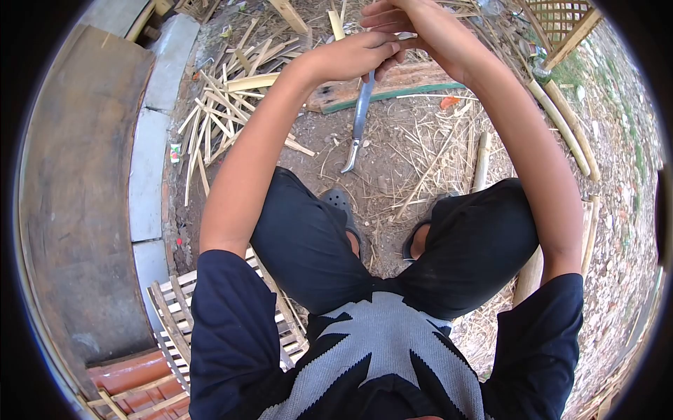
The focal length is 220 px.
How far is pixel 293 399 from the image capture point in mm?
155

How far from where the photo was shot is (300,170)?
2.512 ft

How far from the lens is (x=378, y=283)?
1.610ft

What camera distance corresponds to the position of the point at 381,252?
719 millimetres

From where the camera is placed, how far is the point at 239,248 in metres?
0.25

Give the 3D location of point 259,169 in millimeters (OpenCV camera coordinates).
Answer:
(-90, -51, 218)

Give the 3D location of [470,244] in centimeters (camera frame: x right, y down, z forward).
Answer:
(19.3, 4.2, 28.0)

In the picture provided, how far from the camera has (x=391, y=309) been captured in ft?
1.14

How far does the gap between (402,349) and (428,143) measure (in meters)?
0.66

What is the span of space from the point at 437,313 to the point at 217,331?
38.0cm

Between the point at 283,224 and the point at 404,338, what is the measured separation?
239 millimetres

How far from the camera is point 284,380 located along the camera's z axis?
20.3cm

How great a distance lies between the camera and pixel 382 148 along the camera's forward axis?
2.325 feet

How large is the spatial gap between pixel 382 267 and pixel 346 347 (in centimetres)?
46.9

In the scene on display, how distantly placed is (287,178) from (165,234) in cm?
94.6

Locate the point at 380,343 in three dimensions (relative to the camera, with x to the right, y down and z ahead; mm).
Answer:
(59, 195, 287)

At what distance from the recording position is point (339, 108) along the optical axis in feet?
2.34
